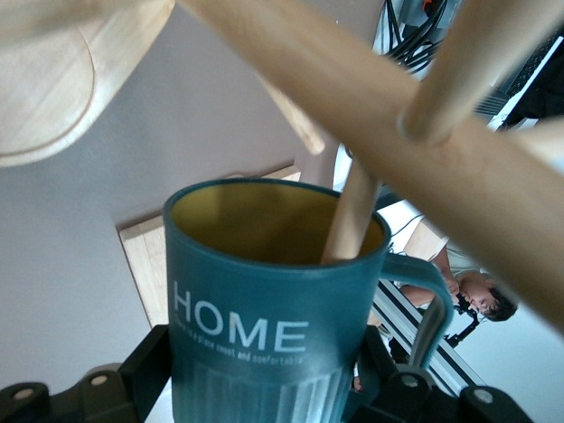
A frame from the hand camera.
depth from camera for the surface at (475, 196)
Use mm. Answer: About 67mm from the camera.
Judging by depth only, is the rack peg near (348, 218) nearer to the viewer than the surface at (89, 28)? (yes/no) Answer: yes
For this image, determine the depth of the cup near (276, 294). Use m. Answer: That's 0.093m.
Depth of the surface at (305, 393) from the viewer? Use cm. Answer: Estimated at 11.1cm.
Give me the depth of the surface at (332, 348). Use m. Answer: 0.108m, roughly.
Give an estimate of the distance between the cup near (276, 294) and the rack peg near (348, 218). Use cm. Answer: Roughly 2.9cm in a straight line.
